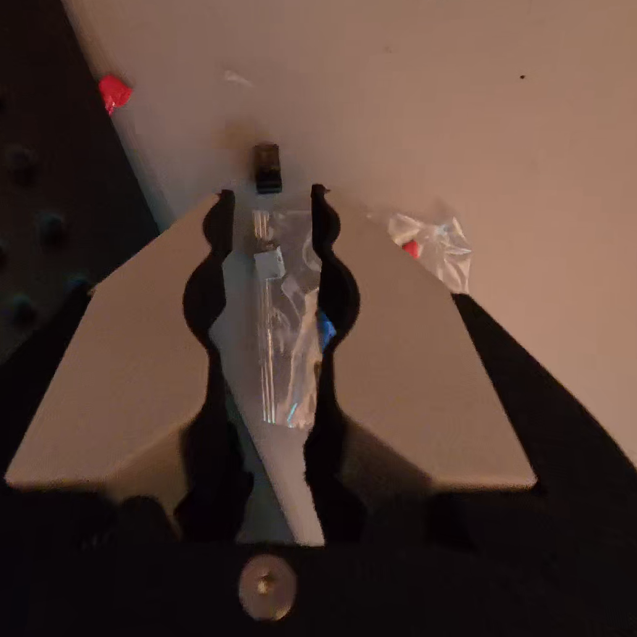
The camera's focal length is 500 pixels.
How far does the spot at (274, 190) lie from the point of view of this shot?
160 mm

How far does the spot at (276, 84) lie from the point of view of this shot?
152 mm

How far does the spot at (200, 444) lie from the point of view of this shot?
74 mm

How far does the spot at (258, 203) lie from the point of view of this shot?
168 mm

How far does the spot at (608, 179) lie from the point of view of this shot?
167 mm

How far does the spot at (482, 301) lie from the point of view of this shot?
183 mm

